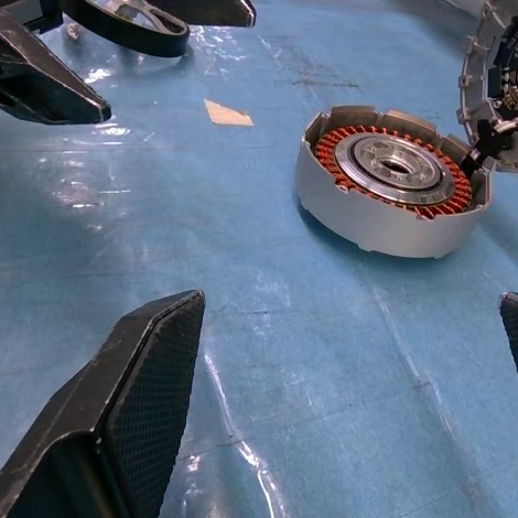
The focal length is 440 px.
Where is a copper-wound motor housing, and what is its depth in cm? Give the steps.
Pixel: (380, 179)
Edge pixels: (304, 133), (472, 229)
Size in the image = √((472 - 304)² + (229 - 133)²) = 193 px
Physical size ≈ 9.7 cm
Distance from the camera = focal length × physical size / size in the image = 440 × 9.7 / 193 = 22.1 cm
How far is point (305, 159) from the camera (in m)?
0.21
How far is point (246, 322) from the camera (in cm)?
17.3
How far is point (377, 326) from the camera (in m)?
0.19
